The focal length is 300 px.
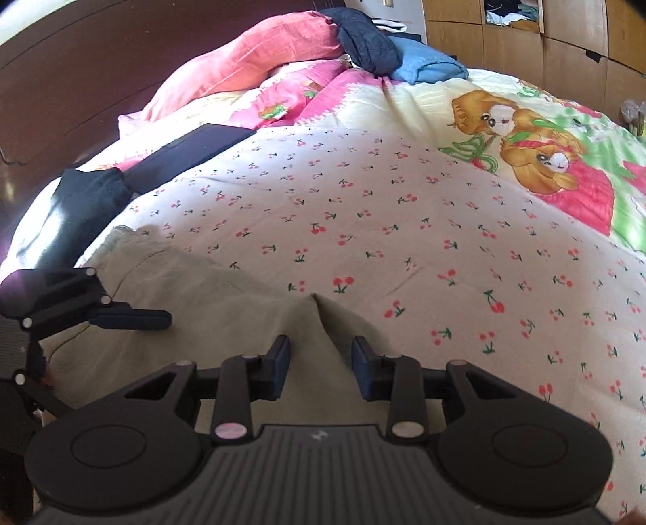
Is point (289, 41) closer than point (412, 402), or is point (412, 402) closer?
point (412, 402)

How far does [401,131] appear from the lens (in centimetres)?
37.5

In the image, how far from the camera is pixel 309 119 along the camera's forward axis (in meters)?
0.484

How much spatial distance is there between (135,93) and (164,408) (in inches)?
36.10

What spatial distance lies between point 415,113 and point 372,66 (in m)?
0.281

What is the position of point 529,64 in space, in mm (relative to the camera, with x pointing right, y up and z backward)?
(1290, 1256, -1167)

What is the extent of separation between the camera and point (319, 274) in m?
0.220

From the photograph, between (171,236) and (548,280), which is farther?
(171,236)

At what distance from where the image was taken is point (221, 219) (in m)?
0.305

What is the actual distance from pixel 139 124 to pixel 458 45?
6.449 feet

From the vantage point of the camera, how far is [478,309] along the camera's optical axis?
0.540 feet

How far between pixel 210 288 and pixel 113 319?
0.079 metres

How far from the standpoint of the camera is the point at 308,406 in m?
0.134

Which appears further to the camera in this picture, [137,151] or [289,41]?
[289,41]

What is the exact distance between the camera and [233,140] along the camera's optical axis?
0.500m

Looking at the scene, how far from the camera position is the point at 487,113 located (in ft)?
1.357

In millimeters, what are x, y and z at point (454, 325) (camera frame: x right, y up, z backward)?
(80, -32, -162)

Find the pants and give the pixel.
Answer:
(226, 307)

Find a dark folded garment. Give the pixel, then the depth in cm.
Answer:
[162, 162], 47.7 cm
